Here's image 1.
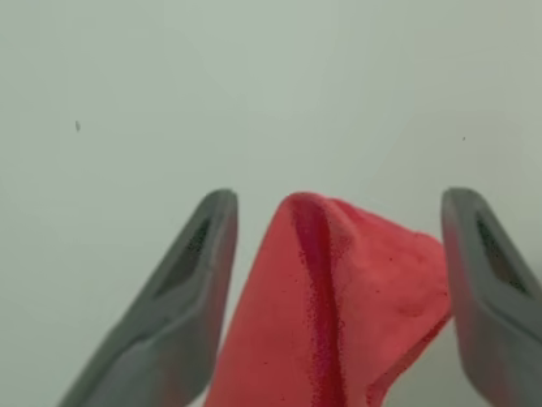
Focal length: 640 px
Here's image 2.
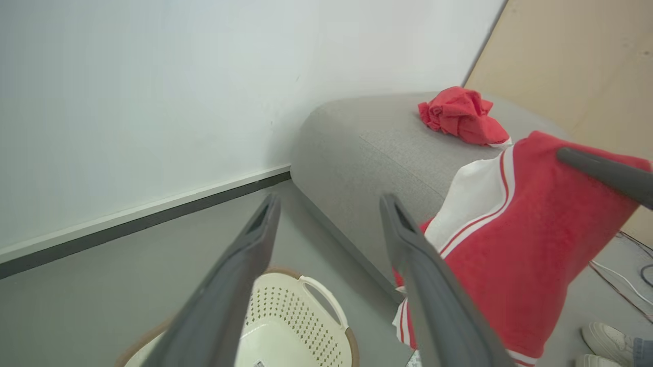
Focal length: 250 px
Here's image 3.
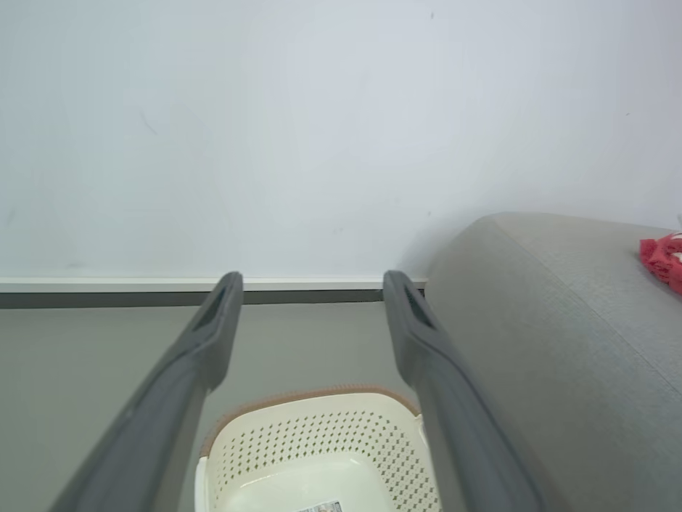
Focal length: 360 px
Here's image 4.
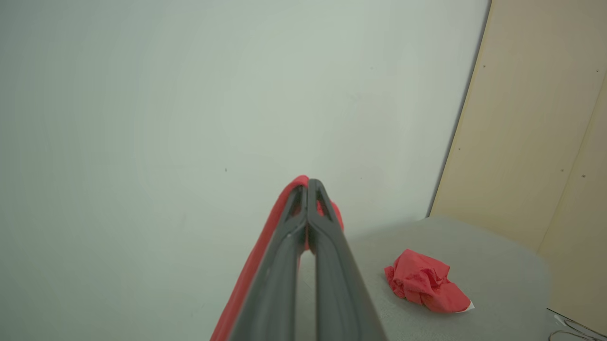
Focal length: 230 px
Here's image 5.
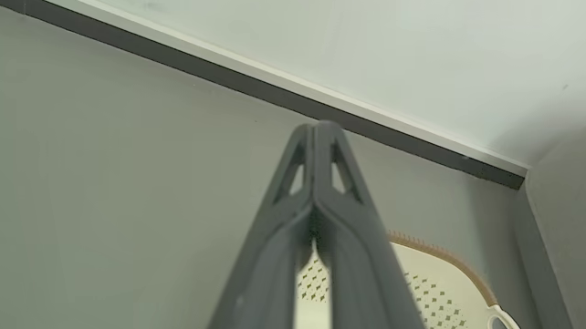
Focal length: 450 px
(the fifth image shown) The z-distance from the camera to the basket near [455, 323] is 52.9 centimeters.
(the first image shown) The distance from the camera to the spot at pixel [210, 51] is 57.8 centimeters.
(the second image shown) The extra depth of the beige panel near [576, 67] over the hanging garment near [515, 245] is 81.1 centimeters.
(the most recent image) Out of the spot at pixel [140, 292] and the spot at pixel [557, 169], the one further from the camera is the spot at pixel [557, 169].
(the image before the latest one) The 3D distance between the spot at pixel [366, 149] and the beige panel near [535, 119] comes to 89.0 centimeters.
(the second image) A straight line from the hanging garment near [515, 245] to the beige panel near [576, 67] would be 134.2 centimeters long.
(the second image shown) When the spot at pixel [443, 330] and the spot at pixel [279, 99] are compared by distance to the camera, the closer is the spot at pixel [443, 330].
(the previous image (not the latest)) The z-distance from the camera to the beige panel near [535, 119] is 103.0 centimeters.
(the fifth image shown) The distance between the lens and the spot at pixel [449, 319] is 53.5 centimeters.
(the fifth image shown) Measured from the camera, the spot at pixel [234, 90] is 72.7 centimeters away.
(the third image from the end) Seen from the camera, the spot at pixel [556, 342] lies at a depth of 50.1 centimeters.
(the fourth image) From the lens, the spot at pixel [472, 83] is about 119.4 centimeters away.
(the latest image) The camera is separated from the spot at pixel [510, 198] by 85.8 centimeters.
